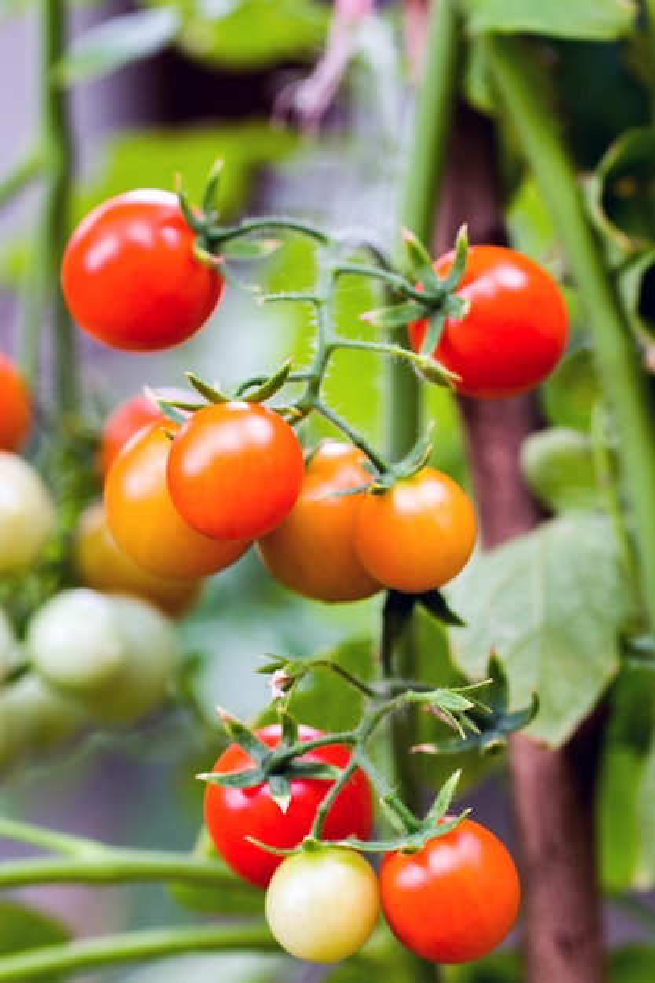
- The green leaf at x=547, y=619 less wide than 0.06 m?
= yes
- As seen in the photo, which lies farther from the camera: the orange tomato at x=322, y=531 or the green leaf at x=547, y=619?
= green leaf
- gripper aperture needed for the cherry tomato at x=270, y=815? (Unit: m) Digits only.
= 0.027
